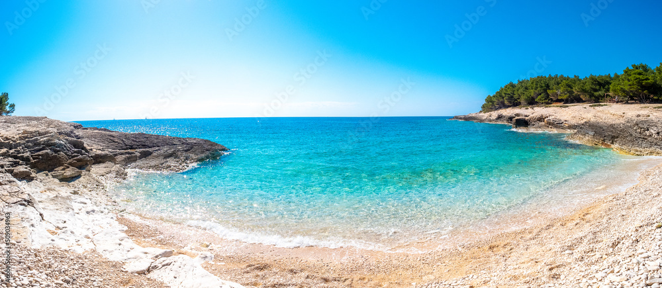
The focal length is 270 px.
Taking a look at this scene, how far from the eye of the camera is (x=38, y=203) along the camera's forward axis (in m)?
9.53

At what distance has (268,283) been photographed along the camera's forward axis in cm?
692

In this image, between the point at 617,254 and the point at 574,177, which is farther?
the point at 574,177

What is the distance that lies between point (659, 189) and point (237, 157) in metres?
28.7

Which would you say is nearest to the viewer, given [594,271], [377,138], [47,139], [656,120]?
[594,271]

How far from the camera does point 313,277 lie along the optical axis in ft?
23.7

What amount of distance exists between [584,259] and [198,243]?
35.9 feet

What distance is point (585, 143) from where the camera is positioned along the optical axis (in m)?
30.2

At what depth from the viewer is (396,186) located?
1592cm

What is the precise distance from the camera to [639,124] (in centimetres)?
2703

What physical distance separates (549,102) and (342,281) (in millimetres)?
98345

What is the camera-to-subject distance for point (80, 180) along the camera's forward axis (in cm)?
1494

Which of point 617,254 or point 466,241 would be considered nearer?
point 617,254

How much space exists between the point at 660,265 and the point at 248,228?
11.0m

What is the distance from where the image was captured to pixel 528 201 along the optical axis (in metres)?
12.7

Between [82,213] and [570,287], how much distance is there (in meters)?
15.1

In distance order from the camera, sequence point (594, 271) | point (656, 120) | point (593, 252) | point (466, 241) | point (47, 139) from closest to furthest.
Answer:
point (594, 271)
point (593, 252)
point (466, 241)
point (47, 139)
point (656, 120)

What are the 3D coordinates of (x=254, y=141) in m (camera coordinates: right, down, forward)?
(-13.17, -0.46, 45.84)

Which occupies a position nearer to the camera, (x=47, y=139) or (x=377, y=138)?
(x=47, y=139)

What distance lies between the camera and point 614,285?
186 inches

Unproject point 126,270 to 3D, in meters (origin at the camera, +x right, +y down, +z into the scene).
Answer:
(-4.85, 3.00, 6.32)

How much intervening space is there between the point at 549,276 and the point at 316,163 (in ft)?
61.5

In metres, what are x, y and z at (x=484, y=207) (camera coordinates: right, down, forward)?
(6.98, 2.90, 12.12)
